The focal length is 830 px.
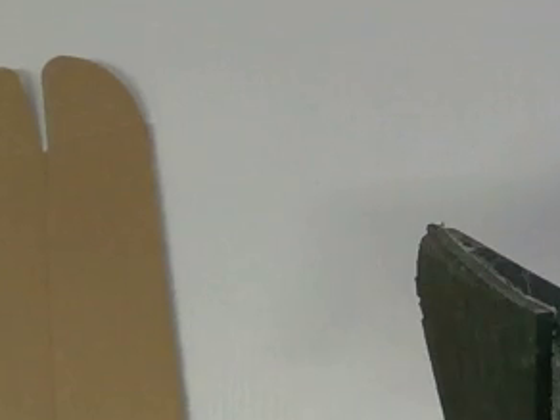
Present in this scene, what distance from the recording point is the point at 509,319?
10.8 centimetres

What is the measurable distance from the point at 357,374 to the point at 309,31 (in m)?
0.199

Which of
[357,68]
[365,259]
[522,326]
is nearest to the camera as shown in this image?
[522,326]

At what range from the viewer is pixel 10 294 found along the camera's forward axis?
42.2 centimetres

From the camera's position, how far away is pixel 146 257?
1.402ft

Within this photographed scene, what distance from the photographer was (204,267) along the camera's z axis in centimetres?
42.3

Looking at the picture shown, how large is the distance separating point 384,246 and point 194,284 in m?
0.097

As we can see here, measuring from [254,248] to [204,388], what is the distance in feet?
0.243

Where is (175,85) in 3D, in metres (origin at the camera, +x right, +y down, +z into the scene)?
(-0.061, -0.072, 0.471)

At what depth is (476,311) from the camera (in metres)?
0.120

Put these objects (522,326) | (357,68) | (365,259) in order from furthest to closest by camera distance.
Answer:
(357,68), (365,259), (522,326)

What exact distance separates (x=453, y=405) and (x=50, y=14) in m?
0.430

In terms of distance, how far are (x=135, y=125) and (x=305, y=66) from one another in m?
0.102

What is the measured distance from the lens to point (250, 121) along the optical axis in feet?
1.502

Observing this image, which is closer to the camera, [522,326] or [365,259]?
[522,326]

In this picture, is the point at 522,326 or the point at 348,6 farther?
the point at 348,6

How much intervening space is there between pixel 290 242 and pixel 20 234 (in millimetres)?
144

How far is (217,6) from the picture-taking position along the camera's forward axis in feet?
1.620

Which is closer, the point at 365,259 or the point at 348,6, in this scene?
the point at 365,259

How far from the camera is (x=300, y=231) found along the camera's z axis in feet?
1.408

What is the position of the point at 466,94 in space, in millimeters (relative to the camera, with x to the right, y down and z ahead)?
(100, -63, 457)

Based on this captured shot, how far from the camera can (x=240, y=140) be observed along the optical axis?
0.454 m

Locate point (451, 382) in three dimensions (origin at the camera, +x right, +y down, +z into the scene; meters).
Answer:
(0.026, 0.026, 0.133)
